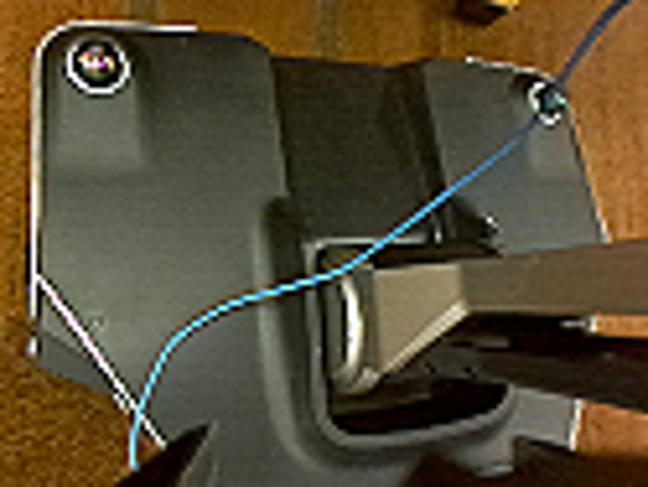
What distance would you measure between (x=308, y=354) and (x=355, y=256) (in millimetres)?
95

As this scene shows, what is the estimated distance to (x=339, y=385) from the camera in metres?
0.409

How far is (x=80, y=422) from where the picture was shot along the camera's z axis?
0.616 metres

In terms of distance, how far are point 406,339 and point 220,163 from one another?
8.94 inches

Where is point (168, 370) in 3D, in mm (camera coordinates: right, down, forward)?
(-127, 104, 376)

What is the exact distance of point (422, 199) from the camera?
53.8 cm

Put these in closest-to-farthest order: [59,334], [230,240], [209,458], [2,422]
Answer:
1. [209,458]
2. [59,334]
3. [230,240]
4. [2,422]

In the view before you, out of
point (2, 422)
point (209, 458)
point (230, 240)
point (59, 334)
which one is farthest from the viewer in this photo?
point (2, 422)

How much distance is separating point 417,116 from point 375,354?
11.77 inches

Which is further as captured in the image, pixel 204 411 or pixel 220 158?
pixel 220 158

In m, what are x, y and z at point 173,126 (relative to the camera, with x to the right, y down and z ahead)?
(-0.139, -0.108, 0.425)

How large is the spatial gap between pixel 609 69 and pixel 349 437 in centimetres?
109.0

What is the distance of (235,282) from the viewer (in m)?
0.407

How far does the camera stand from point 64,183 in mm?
381

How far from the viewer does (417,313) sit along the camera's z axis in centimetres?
36.7

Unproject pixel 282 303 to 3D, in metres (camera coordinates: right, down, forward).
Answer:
(-0.037, 0.052, 0.410)

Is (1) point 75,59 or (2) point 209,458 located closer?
(2) point 209,458

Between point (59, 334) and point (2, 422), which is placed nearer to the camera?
point (59, 334)

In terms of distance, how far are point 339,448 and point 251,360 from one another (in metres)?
0.105

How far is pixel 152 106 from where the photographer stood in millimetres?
422

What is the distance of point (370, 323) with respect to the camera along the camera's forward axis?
1.298 ft

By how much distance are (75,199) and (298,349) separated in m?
0.228

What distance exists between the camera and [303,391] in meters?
0.396
